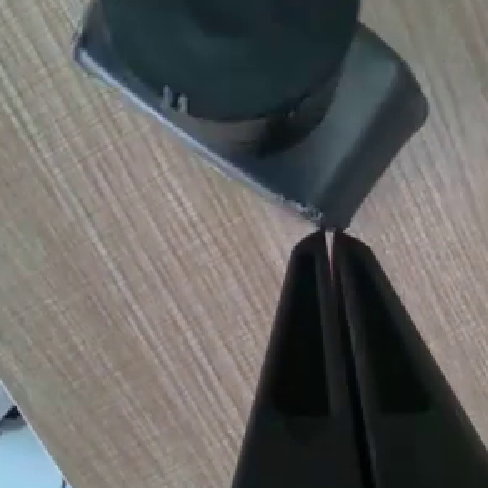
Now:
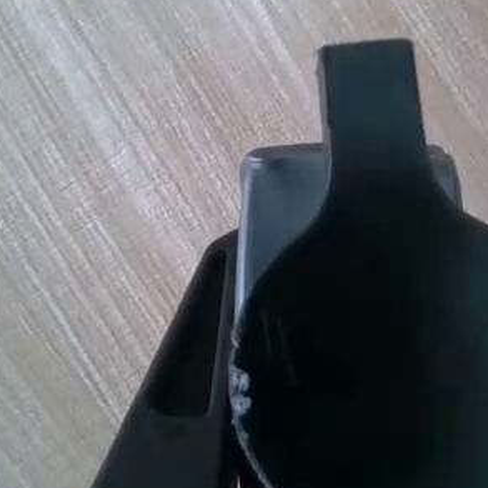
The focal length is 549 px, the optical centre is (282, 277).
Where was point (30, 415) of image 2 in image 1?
out of view
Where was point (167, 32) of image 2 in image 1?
out of view
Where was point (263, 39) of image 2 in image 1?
out of view
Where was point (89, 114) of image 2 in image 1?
out of view
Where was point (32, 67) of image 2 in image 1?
out of view
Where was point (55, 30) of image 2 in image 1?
out of view
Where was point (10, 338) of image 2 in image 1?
out of view
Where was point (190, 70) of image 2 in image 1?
out of view
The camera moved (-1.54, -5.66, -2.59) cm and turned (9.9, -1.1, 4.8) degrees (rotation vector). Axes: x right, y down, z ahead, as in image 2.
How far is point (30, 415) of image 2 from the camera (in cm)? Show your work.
Match in image 1: out of view, so can't triangulate
Depth by eye ≈ 22.7 cm
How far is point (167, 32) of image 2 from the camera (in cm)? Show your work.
Match in image 1: out of view, so can't triangulate
Depth by eye ≈ 22.9 cm
